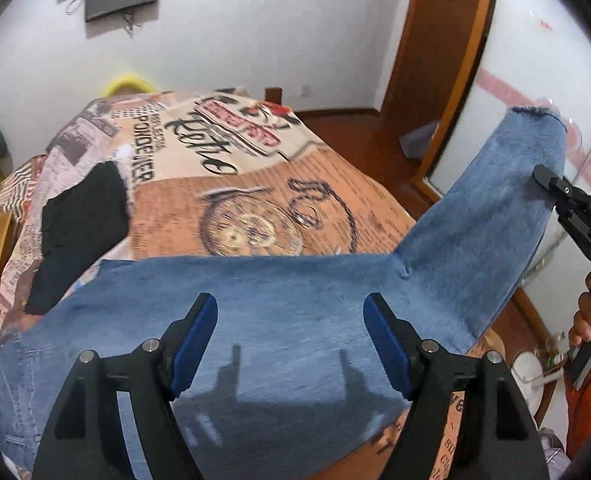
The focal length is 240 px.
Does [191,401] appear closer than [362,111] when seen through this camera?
Yes

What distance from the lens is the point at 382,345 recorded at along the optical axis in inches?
3.41

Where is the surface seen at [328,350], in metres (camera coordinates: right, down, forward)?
(0.030, 0.098, 0.198)

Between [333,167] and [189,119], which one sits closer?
[333,167]

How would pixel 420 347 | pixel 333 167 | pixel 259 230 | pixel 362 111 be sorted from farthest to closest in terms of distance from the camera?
pixel 362 111, pixel 333 167, pixel 259 230, pixel 420 347

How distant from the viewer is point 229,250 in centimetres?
29.8

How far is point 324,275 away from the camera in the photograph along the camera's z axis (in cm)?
25.8

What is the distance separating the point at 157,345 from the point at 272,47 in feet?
5.286

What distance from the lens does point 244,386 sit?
0.162 meters

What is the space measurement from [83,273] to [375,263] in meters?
0.389

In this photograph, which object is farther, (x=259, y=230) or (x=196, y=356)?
(x=259, y=230)

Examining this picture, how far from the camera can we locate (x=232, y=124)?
1.718 ft

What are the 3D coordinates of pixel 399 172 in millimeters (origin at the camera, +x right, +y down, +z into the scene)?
(680, -435, 1436)

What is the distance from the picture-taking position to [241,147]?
477mm

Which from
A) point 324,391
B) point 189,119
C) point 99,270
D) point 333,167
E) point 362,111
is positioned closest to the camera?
point 324,391

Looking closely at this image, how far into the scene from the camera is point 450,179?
3.889 feet

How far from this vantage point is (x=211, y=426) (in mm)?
133

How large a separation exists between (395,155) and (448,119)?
58.4 cm

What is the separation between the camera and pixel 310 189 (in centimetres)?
42.0

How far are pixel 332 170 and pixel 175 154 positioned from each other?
311mm

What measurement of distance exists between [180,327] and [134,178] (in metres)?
0.388

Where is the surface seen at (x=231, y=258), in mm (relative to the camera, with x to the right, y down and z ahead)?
(-67, 19, 247)

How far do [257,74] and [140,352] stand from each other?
1607 millimetres
